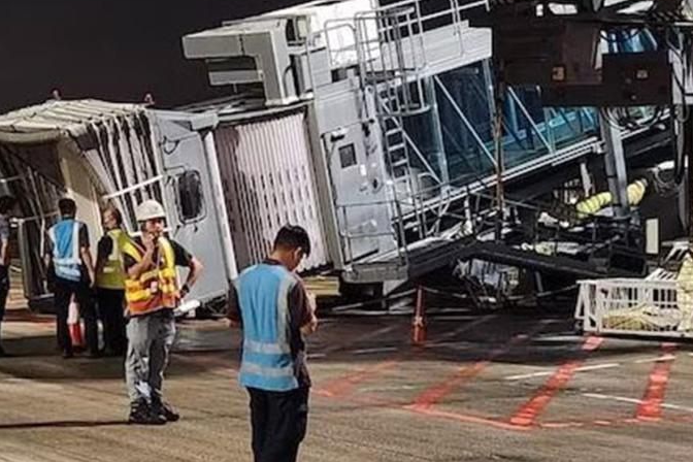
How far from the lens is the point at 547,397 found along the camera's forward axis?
49.6ft

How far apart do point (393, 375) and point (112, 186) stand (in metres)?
5.74

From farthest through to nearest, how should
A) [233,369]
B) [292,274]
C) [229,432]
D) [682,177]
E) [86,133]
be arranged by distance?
[682,177] > [86,133] > [233,369] > [229,432] > [292,274]

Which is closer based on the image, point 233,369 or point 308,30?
point 233,369

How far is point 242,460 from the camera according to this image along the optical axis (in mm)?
11190

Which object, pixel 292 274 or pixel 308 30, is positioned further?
pixel 308 30

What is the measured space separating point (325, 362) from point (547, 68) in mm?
5278

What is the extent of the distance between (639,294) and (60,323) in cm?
803

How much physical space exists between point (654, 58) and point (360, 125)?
4.56 m

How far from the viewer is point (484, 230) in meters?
26.2

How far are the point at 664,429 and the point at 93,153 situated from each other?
10.1 metres

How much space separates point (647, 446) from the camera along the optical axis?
12149 millimetres

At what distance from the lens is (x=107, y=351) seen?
59.4ft

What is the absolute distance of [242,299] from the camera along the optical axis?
29.2 feet

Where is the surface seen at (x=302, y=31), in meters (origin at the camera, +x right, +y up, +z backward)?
(-0.65, 2.95, -22.92)

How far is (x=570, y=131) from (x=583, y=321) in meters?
6.84

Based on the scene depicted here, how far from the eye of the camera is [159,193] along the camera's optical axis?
2109 centimetres

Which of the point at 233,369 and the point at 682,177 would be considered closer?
the point at 233,369

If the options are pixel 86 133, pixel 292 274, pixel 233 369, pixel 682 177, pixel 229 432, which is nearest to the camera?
pixel 292 274

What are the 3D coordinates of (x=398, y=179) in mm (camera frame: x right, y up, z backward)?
(822, 806, -24561)

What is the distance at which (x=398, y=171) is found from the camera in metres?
24.6

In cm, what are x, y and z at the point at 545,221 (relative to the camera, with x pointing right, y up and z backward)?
(350, 17, -2749)

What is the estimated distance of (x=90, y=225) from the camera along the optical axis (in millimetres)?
21153
